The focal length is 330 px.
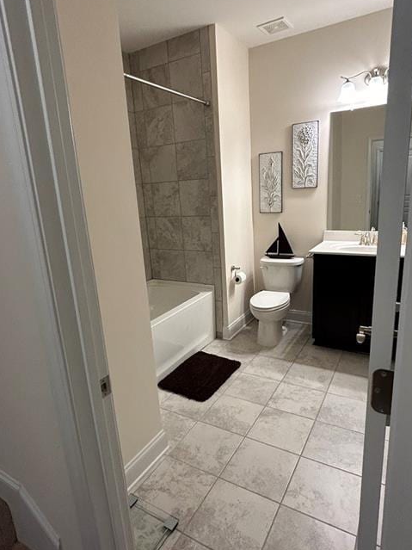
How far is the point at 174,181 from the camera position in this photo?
2961 millimetres

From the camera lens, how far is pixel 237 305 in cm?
319

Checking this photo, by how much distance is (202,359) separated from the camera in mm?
2720

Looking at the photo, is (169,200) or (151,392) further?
(169,200)

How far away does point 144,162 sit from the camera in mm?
3094

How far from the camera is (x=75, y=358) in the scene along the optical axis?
2.62 ft

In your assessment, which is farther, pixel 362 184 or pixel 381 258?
pixel 362 184

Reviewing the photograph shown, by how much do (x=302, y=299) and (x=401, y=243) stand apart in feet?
9.24

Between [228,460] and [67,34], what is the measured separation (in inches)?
76.6

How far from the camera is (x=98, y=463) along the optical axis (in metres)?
0.89

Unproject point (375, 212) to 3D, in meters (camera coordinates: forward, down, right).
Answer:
(2.69, -0.50, 1.36)

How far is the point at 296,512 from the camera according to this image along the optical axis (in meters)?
1.42

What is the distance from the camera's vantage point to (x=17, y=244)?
78cm

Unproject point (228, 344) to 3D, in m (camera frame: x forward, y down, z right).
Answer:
(3.00, 0.63, 0.20)

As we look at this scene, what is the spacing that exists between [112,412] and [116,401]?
0.59 m

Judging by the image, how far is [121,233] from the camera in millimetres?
1409

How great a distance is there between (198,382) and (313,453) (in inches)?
36.8

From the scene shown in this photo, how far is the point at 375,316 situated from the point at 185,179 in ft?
8.30

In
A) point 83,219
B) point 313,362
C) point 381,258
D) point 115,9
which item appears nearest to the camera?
point 381,258

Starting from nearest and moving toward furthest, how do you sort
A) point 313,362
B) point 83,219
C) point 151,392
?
point 83,219 < point 151,392 < point 313,362

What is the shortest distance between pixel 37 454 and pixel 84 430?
294mm

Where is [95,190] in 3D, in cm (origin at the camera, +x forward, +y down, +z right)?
(128, -32, -42)

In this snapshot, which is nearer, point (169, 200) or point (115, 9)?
point (115, 9)
